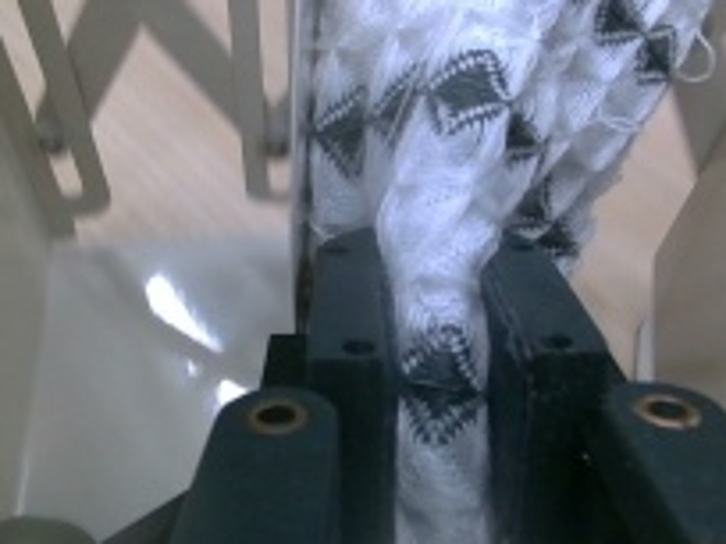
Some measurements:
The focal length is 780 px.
Prompt: Please report the distance between the lens and the cloth at (475,37). Report lengths in meters.
Response: around 0.094 metres

Prompt: Tell me how far it is between the surface at (699,268) and the cloth at (475,37). Report lengths in meters.
Response: around 0.125 metres

Prompt: how far away is the surface at (190,69) from the camera in this shot
Report lengths in meters.
Response: around 0.194 metres

Prompt: Is the surface at (699,268) nearer than 0.1 metres to the camera or not? Reply YES or NO.
Response: NO

Prompt: distance the surface at (642,396) and the surface at (112,293)
Report lengths in meters.
Response: around 0.193 metres

Prompt: Please report the distance between the lens and the surface at (642,396). Report lengths in meters.
Response: around 0.072 metres

